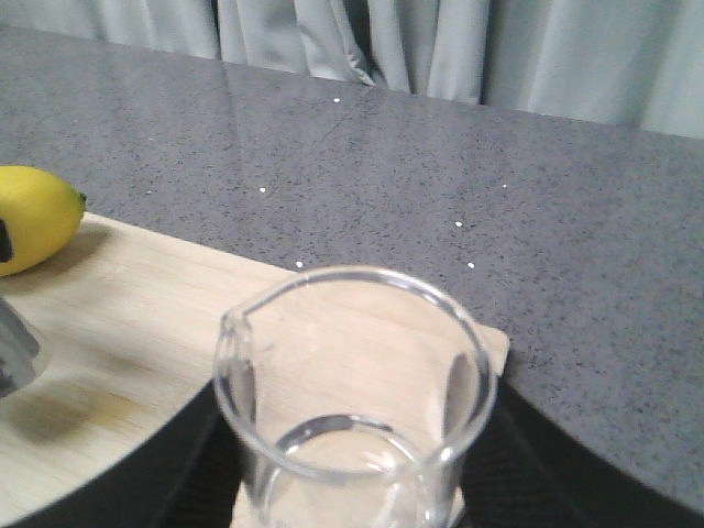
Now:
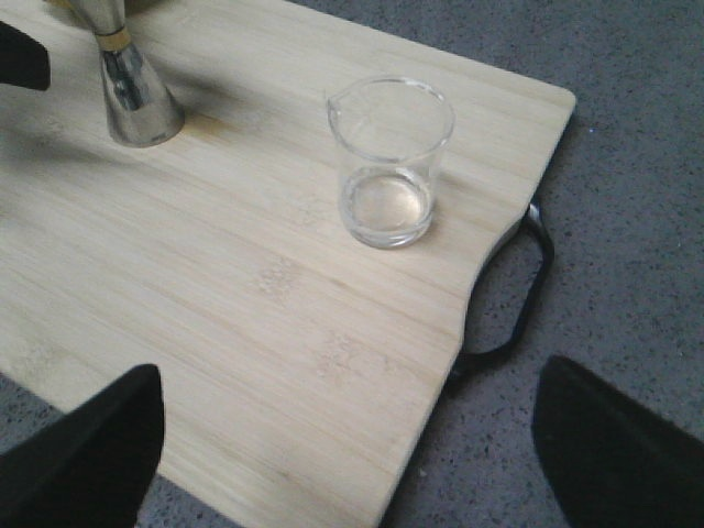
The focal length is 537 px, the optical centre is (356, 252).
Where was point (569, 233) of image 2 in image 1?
hidden
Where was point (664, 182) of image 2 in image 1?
[615, 425]
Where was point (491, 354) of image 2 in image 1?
out of view
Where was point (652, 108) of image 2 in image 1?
[587, 335]
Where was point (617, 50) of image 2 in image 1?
[543, 272]
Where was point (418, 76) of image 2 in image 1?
hidden
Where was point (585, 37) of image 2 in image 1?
[510, 261]
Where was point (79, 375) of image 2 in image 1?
out of view
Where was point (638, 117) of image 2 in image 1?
[575, 347]
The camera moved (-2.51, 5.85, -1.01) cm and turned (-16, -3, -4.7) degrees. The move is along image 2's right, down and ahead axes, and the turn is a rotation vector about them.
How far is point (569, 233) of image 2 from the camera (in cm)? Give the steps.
In image 1: hidden, so can't triangulate
Estimated depth ≈ 27.3 cm
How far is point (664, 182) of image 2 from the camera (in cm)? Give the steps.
In image 1: (615, 425)
Lens distortion: small
With the camera's turn undone = (615, 425) rotated by (16, 3, 4.7) degrees = (627, 293)
Parallax in y = 293 - 182 = 111 px
Pixels from centre = 293 - 252 = 41 px
Depth = (focal length · move down - pixels from centre · move ahead) / parallax = (537 · 5.85 - 41 · (-1.01)) / 111 = (3141.45 - (-41.41)) / 111 = 3182.86 / 111 = 28.7 cm
